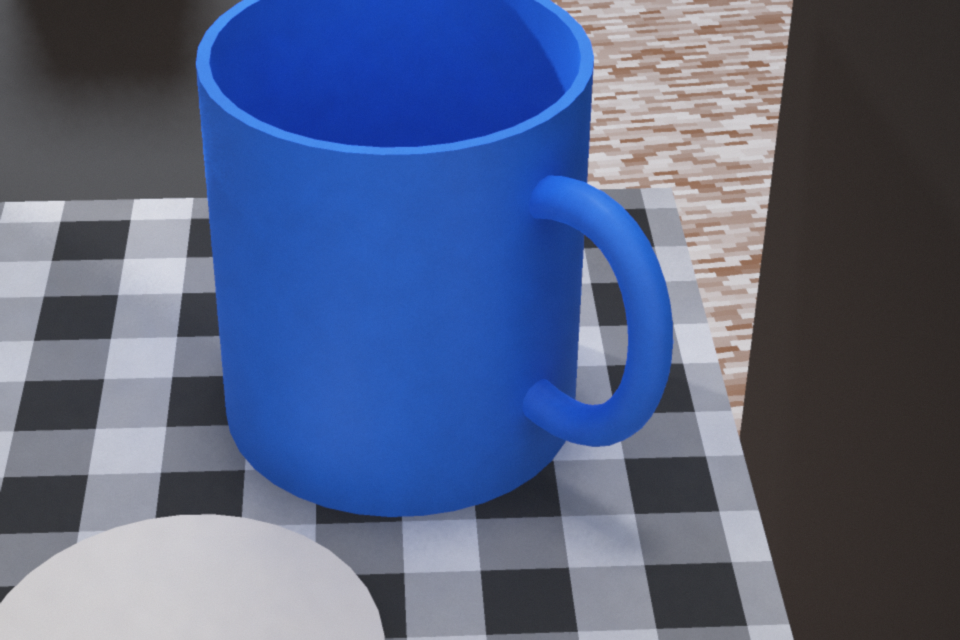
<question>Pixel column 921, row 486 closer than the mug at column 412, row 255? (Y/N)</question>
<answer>N</answer>
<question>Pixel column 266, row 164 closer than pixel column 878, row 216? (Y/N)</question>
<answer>Y</answer>
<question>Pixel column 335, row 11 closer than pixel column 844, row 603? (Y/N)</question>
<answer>Y</answer>
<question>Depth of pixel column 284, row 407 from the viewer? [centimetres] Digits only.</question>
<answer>44.1</answer>
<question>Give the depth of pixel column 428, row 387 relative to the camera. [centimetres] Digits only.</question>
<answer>42.8</answer>
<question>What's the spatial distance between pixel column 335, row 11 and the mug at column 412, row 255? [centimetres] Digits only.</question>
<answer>8.8</answer>
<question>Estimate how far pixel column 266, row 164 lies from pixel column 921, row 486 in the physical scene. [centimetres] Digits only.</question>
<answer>68.7</answer>
